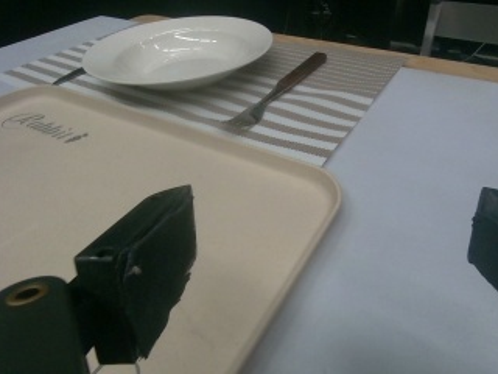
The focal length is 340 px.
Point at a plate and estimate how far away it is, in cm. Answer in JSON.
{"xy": [178, 53], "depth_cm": 44.2}
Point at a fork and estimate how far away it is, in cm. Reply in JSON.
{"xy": [249, 117], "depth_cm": 32.8}
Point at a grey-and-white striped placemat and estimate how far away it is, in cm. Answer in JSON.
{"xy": [313, 116], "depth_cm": 32.9}
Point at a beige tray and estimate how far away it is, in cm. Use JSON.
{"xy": [55, 187], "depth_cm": 25.8}
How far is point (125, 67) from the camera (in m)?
0.39
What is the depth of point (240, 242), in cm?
21.4
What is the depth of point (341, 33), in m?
2.05
